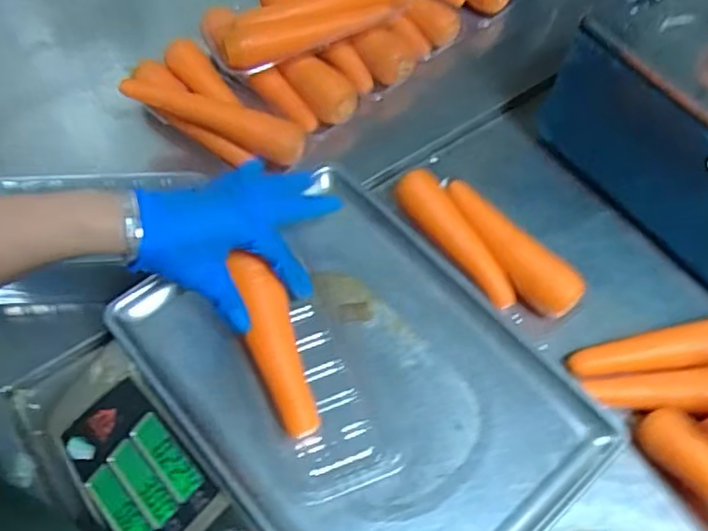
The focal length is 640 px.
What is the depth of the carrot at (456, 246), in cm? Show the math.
Endpoints: (404, 174), (506, 309)
Physical size ≈ 16.8 cm
Apparent size = √((506 - 404)² + (309 - 174)²) = 169 px
Depth = focal length × physical size / apparent size = 640 × 16.8 / 169 = 63.6 cm
